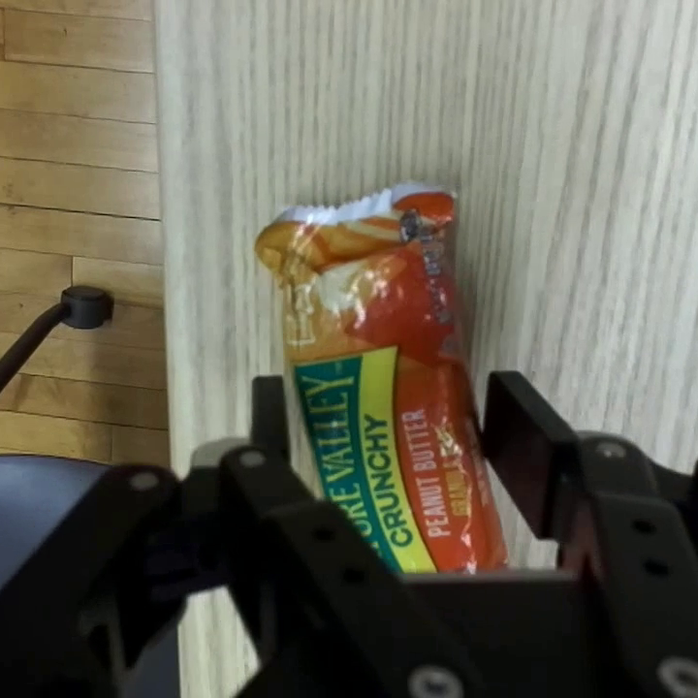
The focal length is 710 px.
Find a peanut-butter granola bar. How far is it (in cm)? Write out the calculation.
Position in the image: (383, 360)
Endpoints: (298, 399), (469, 374)
Span in pixels = sqrt((469 - 298)^2 + (399 - 374)^2) = 173 px
Real span ≈ 4.0 cm
Depth = focal length * real span / span in pixels = 710 * 4.0 / 173 = 16.4 cm
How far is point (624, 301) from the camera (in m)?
0.18
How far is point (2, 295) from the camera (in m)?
0.95
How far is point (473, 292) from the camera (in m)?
0.18
